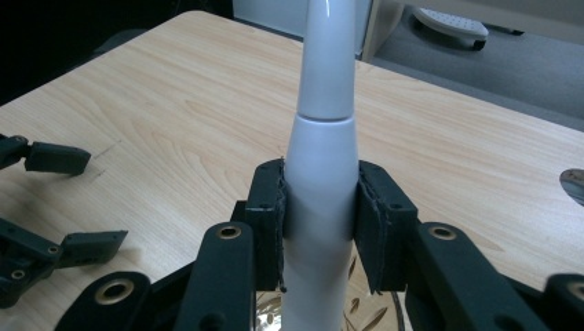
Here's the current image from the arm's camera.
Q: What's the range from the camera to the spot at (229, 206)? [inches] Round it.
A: 10 in
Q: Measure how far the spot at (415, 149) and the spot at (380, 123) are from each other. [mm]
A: 45 mm
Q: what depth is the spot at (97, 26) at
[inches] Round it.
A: 50 in
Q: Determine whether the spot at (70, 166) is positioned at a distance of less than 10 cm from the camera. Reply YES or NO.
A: NO
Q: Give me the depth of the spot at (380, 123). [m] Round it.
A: 0.31 m
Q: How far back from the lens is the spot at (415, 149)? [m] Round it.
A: 0.29 m
